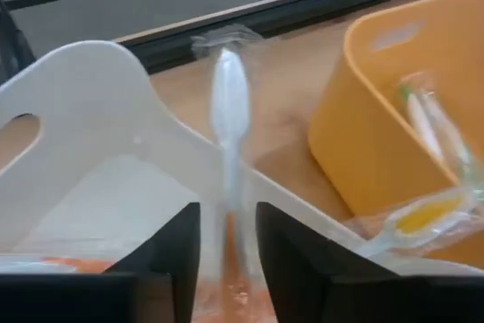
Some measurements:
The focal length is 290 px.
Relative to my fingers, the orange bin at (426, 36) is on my right.
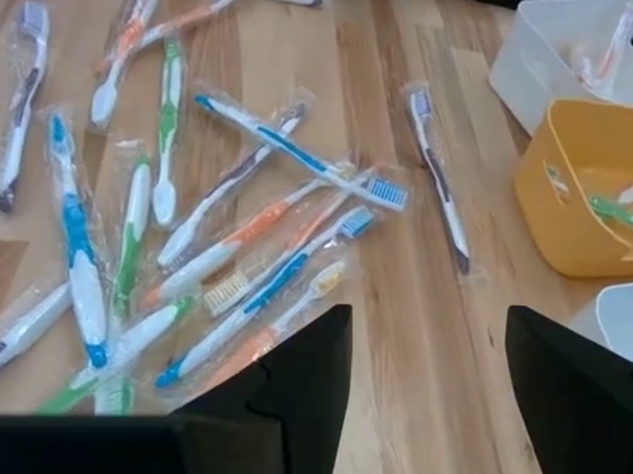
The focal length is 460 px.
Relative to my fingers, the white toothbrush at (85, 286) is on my left.
